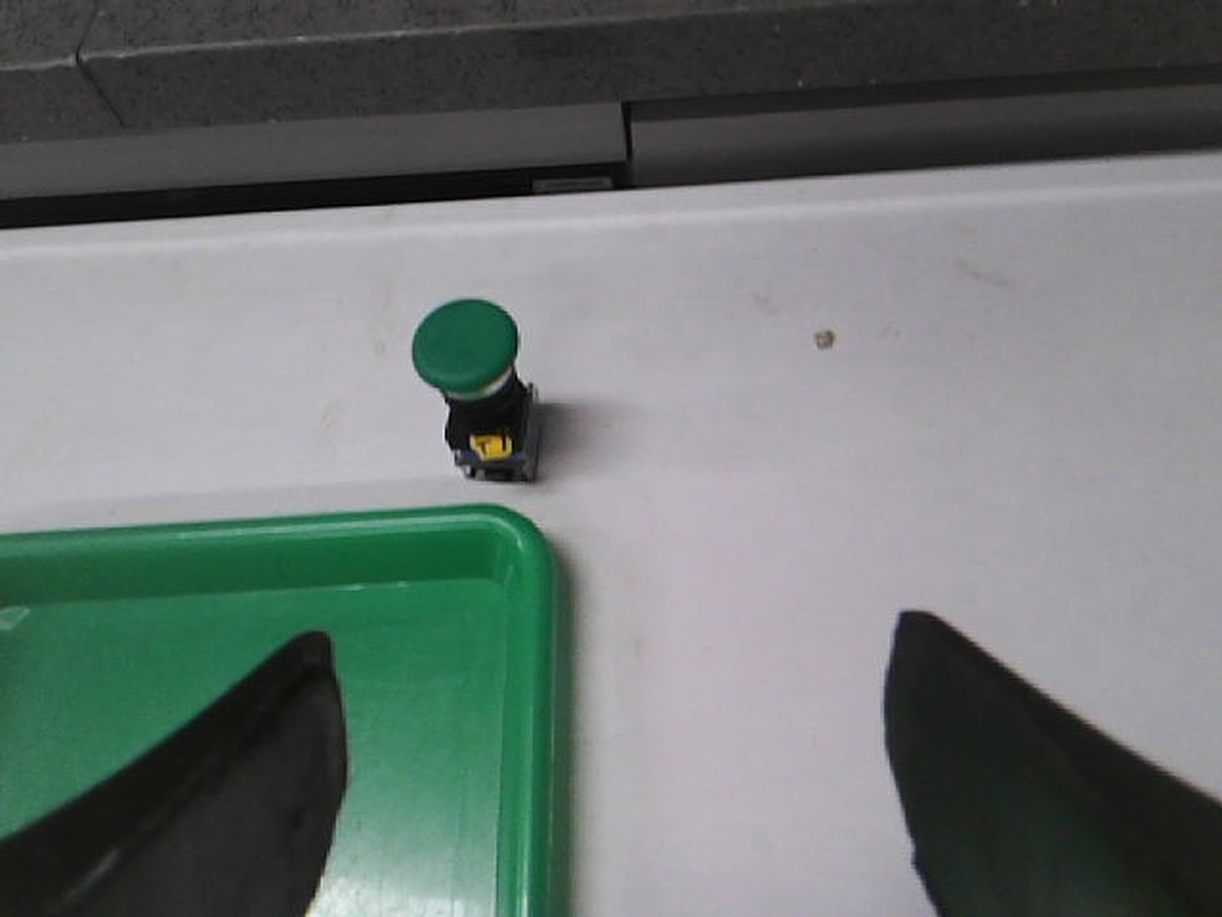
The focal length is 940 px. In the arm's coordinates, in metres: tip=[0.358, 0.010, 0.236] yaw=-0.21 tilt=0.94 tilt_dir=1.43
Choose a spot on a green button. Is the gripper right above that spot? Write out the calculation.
Green button: at (480, 392)
Where the gripper would land: below the picture
Gap right in the picture ≈ -0.062 m
Gap up in the picture ≈ 0.157 m
Picture right, in the arm's axes = (cos(yaw), sin(yaw)) = (cos(-0.21), sin(-0.21)) = (0.978, -0.208)
Picture up, in the arm's axes = (-sin(yaw), cos(yaw)) = (0.208, 0.978)
Move = gap right × picture right + gap up × picture up = -0.062 × (0.978, -0.208) + 0.157 × (0.208, 0.978) = (-0.028, 0.166) m
New position = tip + move = (0.358, 0.010) + (-0.028, 0.166) = (0.330, 0.176) m
Distance to move = √((-0.028)² + 0.166²) = 0.168 m
Lined up (within 0.02 m)? 0.168 ≥ 0.02, so no
